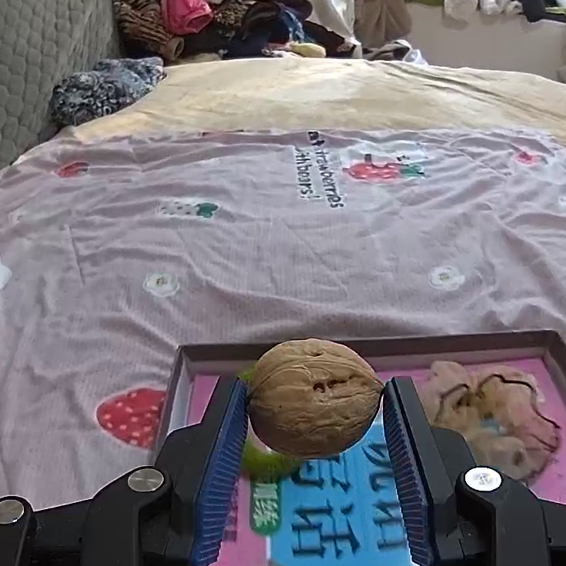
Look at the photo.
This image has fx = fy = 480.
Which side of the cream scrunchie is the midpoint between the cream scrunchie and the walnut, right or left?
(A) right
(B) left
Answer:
(B) left
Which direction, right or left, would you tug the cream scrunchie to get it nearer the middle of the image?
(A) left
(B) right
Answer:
(A) left
